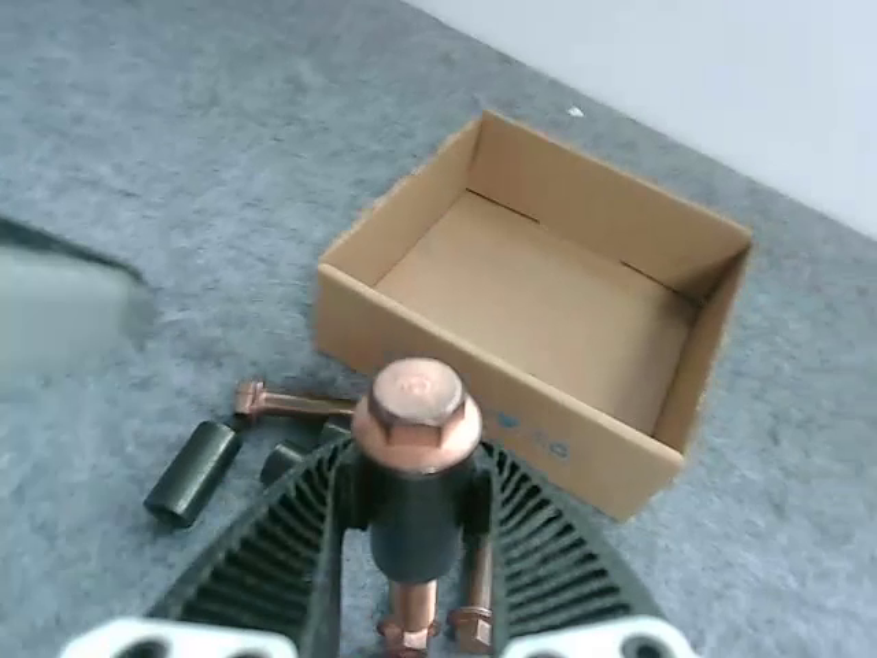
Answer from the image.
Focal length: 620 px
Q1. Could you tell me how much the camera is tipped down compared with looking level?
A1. 49 degrees

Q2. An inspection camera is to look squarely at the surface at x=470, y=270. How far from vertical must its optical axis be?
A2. 1 degree

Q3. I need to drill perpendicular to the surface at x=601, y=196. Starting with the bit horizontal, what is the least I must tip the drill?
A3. 0 degrees

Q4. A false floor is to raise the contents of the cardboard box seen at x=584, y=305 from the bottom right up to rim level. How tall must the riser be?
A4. 0.051m

